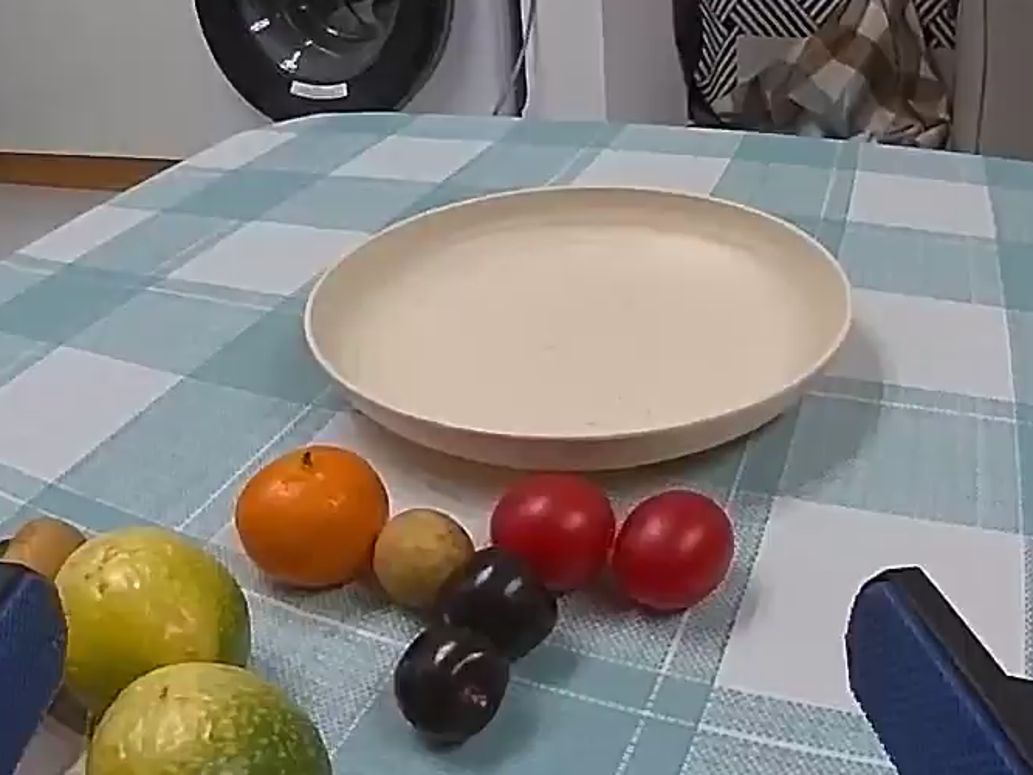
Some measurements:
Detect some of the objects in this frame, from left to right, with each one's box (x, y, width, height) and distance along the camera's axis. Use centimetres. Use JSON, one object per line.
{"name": "green citrus fruit", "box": [54, 527, 195, 191], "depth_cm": 18.4}
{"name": "beige round plate", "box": [307, 186, 545, 284], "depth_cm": 35.6}
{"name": "dark purple grape", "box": [393, 625, 118, 121], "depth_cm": 19.1}
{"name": "dark purple grape", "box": [435, 546, 123, 113], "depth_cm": 21.1}
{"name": "red cherry tomato", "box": [489, 473, 127, 121], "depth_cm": 22.6}
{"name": "red cherry tomato", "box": [612, 490, 121, 122], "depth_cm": 21.7}

